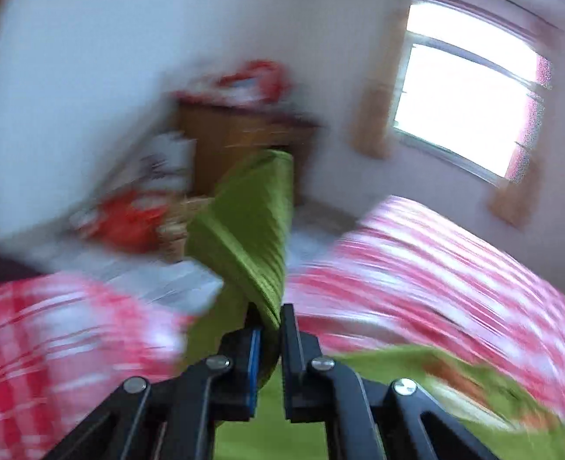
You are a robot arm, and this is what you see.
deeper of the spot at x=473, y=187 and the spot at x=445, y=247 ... The spot at x=473, y=187
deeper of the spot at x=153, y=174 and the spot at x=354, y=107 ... The spot at x=354, y=107
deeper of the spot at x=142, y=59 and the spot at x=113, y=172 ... The spot at x=113, y=172
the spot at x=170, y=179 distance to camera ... 1.48 m
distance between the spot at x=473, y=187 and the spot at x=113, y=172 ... 2.44 m
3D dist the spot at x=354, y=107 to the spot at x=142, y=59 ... 1.58 m
